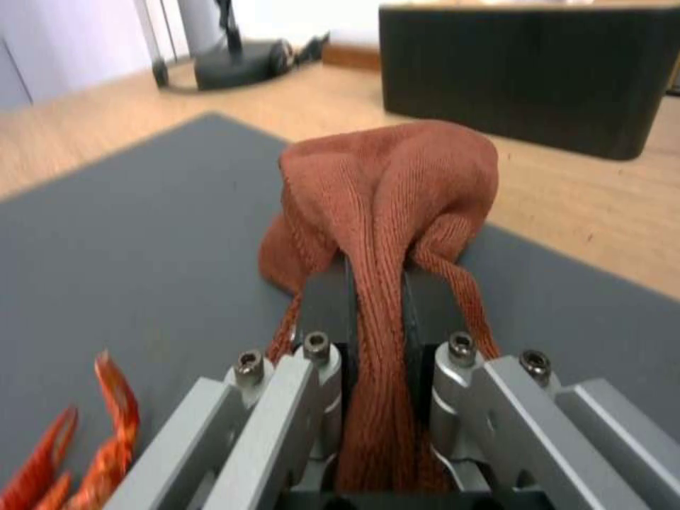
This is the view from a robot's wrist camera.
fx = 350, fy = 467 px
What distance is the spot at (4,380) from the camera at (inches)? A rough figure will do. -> ~7 in
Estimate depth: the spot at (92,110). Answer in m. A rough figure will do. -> ~0.53 m
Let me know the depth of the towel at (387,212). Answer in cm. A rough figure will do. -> ~13 cm
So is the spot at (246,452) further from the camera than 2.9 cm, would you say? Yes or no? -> yes
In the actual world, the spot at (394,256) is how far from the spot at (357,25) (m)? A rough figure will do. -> ~0.53 m
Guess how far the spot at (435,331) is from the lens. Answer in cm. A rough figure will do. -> ~9 cm
